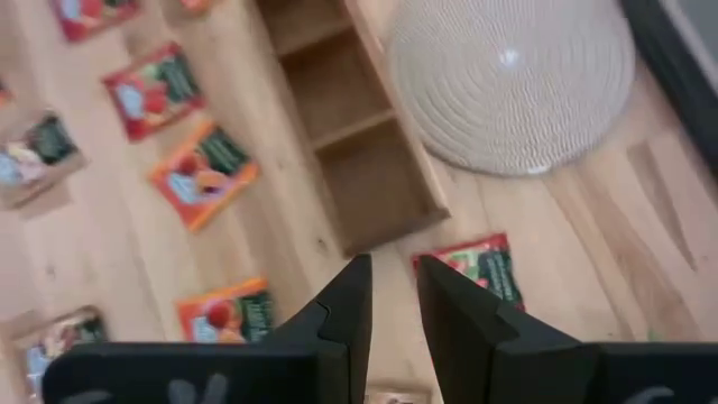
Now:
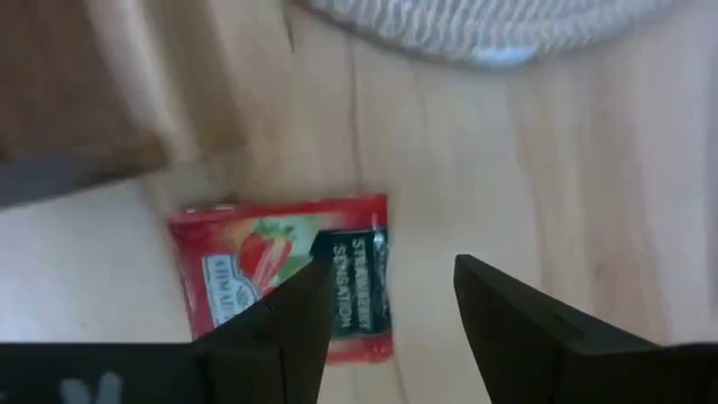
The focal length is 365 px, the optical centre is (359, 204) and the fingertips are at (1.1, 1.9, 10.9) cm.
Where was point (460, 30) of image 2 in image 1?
[518, 164]
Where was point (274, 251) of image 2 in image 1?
[461, 266]
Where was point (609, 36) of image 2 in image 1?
[579, 155]
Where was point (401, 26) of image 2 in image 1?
[495, 166]
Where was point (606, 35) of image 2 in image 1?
[577, 155]
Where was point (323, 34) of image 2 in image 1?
[465, 175]
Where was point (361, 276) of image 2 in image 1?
[503, 272]
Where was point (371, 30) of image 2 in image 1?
[484, 170]
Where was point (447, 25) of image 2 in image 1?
[513, 163]
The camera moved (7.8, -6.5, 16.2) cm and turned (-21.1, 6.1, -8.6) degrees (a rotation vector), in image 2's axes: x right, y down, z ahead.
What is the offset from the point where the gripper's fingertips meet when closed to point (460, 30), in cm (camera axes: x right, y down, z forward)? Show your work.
Same point in image 1: (518, 164)
Lens distortion: too large to triangulate
Depth ≈ 11.1 cm
Right of the camera = (x - centre x) · depth / focal length = (460 - 359) · 11.1 / 365 = 3.1 cm
Down from the camera = (y - centre y) · depth / focal length = (30 - 204) · 11.1 / 365 = -5.3 cm
Offset = (right, down, depth) - fingertips = (3.1, -5.3, 11.1) - (1.1, 1.9, 10.9) = (2.0, -7.2, 0.2) cm
If I closed now, would that point be between the fingertips? no
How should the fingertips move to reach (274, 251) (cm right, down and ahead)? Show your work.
Same point in image 1: (461, 266)
Lens distortion: small
Without the rotation = (461, 266) rotated by (21.1, -6.1, 8.6) degrees = (420, 142)
Disparity in x = 420 - 274 = 146 px
Pixels from centre = 420 - 359 = 61 px
Depth = (focal length · move right - pixels from centre · move ahead) / disparity = (365 · 7.8 - 61 · 16.2) / 146 = (2847 - 988.2) / 146 = 1858.8 / 146 = 12.7 cm
Right of the camera = (x - centre x) · depth / focal length = (274 - 359) · 12.7 / 365 = -3.0 cm
Down from the camera = (y - centre y) · depth / focal length = (251 - 204) · 12.7 / 365 = 1.6 cm
Offset = (right, down, depth) - fingertips = (-3.0, 1.6, 12.7) - (1.1, 1.9, 10.9) = (-4.1, -0.3, 1.8) cm
If I closed now, would that point be between the fingertips? no
